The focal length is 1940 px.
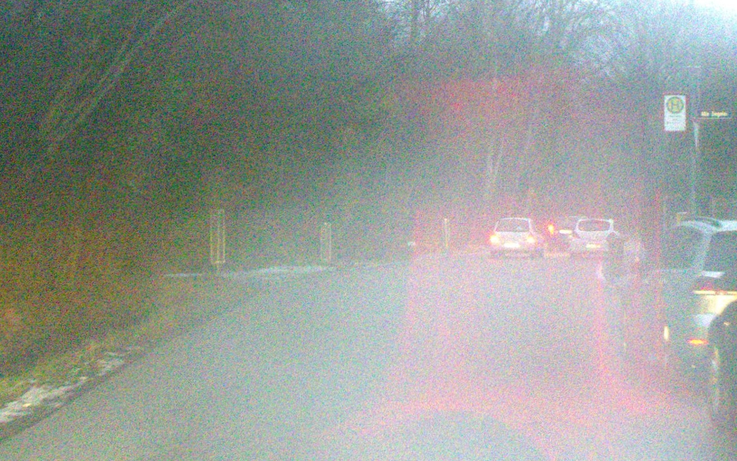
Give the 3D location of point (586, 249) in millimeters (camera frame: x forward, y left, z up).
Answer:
(68701, -7726, -660)

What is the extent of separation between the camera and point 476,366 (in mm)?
18006

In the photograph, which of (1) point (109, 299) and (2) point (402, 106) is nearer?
(1) point (109, 299)

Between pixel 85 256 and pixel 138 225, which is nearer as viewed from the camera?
pixel 85 256

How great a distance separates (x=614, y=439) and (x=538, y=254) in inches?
2158

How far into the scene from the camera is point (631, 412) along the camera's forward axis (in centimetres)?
1400

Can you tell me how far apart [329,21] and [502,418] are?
3960 cm

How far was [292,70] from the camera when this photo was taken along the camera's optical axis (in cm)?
5001

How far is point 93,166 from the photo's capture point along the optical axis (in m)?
28.4

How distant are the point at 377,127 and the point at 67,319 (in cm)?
3097

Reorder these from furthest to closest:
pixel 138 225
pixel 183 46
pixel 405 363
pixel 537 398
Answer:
1. pixel 138 225
2. pixel 183 46
3. pixel 405 363
4. pixel 537 398

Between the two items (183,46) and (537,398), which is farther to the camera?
(183,46)

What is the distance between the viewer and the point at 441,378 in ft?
54.8

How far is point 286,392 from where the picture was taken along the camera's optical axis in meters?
14.8

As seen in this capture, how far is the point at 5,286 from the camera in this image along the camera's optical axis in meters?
25.2

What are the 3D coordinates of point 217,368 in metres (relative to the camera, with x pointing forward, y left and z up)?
(16.93, 1.32, -1.20)

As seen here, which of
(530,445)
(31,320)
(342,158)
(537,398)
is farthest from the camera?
(342,158)

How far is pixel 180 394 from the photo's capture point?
14859mm

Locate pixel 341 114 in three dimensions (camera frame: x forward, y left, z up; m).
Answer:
(54.43, 0.77, 3.23)

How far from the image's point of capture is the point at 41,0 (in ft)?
76.3

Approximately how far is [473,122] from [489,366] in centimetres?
5573

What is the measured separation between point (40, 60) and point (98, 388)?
22.8 feet

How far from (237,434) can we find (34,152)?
12362 mm
